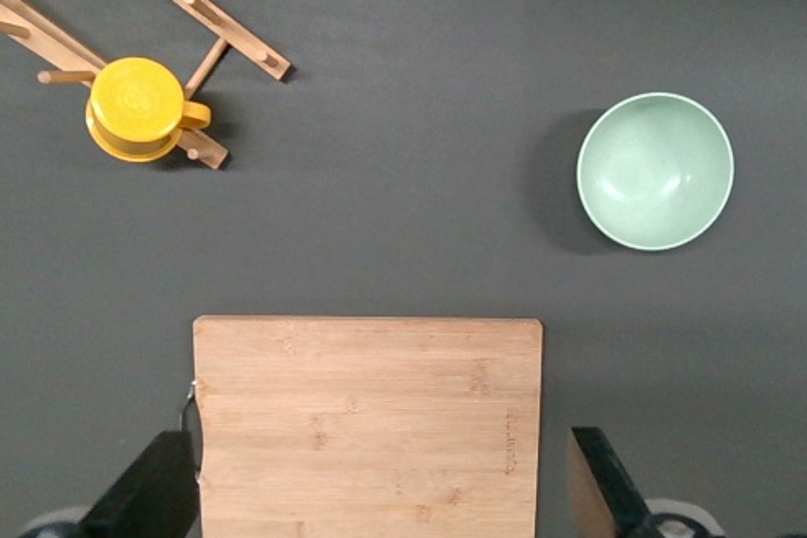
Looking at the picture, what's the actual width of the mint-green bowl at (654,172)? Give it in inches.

5.3

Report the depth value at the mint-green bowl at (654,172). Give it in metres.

0.588

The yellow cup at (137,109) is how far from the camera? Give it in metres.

0.489

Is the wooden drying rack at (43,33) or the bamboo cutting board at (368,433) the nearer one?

wooden drying rack

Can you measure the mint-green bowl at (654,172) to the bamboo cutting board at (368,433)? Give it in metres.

0.365

